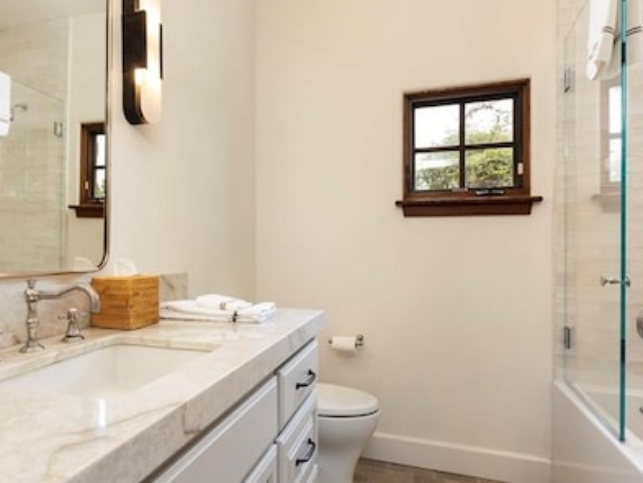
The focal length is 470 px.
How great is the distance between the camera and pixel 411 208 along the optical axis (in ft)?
8.20

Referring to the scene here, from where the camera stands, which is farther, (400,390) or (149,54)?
(400,390)

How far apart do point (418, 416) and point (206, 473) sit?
6.19 ft

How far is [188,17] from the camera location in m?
1.95

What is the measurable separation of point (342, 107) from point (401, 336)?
1.27 meters

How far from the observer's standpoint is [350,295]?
8.50 feet

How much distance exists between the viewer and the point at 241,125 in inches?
99.2

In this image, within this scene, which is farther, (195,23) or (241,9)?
(241,9)

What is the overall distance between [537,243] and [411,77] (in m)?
1.03

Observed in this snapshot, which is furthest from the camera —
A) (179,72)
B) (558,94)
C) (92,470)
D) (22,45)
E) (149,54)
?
(558,94)

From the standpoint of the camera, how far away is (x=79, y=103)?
4.26ft

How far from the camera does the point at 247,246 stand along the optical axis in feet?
8.53

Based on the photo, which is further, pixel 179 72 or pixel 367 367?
pixel 367 367

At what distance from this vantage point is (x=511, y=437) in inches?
95.2

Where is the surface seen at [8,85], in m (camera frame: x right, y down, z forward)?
(-0.77, -0.38, 1.03)

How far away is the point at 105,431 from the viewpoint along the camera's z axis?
576 mm

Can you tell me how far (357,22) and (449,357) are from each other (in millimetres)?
1832

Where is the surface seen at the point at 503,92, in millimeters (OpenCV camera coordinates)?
(871, -739, 2466)

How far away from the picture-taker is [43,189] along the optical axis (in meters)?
1.17

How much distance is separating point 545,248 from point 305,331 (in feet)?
4.76

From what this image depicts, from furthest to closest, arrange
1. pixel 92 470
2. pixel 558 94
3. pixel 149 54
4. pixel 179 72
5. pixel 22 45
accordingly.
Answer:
pixel 558 94 → pixel 179 72 → pixel 149 54 → pixel 22 45 → pixel 92 470

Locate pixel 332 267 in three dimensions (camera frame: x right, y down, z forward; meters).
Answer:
(0.04, 0.14, 2.61)

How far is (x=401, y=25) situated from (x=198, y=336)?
2.05 m
